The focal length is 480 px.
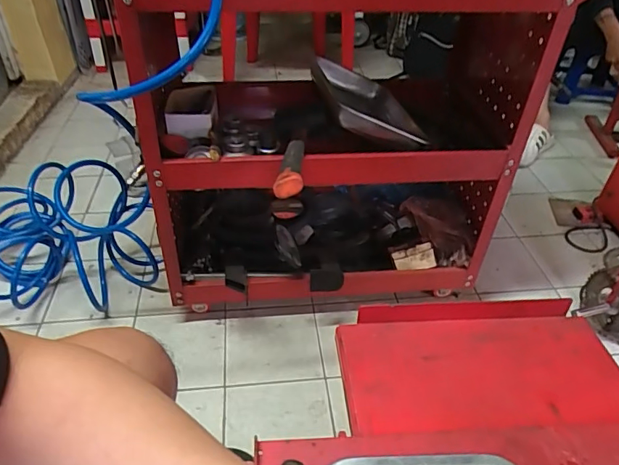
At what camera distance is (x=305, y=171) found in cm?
85.9

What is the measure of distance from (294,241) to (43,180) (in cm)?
83.0

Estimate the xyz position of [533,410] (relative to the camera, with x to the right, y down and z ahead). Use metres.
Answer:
(0.266, 0.212, 0.576)

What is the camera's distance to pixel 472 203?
3.564ft

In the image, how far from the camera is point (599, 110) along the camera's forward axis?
6.291 ft

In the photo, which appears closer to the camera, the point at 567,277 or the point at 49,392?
the point at 49,392

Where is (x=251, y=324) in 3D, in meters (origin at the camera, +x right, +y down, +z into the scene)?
(-0.128, 0.203, 1.071)

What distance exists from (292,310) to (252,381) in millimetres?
214

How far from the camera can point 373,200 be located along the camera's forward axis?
3.908ft

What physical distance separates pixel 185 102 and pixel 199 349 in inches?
20.24

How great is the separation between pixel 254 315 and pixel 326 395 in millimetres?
260

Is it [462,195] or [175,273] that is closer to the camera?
[175,273]

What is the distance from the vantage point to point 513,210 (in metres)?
1.41

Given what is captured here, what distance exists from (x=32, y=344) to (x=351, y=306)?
2.806ft

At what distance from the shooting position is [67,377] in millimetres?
305

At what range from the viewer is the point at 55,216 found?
1189mm

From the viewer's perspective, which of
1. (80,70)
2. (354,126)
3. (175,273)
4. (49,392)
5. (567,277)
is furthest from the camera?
(80,70)

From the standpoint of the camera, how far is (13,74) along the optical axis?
183.1 cm

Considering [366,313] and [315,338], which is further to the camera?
[315,338]

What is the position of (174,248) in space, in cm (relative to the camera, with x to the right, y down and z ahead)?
(-26.9, 3.1, 96.7)

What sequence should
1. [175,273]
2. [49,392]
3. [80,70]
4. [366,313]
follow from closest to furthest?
[49,392]
[366,313]
[175,273]
[80,70]

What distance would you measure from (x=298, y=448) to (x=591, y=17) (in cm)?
187.9

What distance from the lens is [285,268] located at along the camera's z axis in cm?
106.0
